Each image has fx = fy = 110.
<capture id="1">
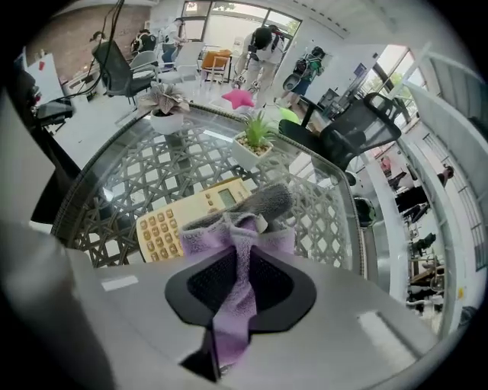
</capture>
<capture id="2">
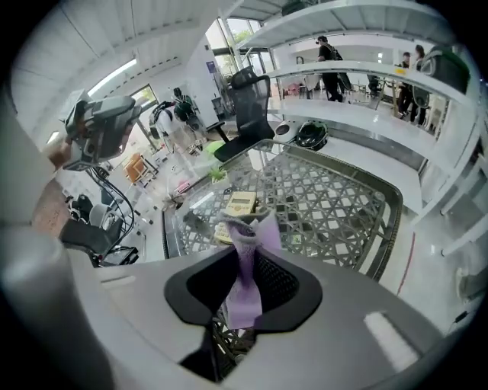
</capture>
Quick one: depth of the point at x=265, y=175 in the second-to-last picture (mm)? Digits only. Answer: 222
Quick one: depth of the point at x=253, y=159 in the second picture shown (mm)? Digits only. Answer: 498
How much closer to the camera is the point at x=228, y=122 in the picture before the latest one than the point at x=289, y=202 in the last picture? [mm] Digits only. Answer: 40
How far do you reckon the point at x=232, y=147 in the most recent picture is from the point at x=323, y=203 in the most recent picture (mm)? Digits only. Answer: 1056
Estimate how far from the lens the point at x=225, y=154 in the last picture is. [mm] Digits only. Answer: 1082
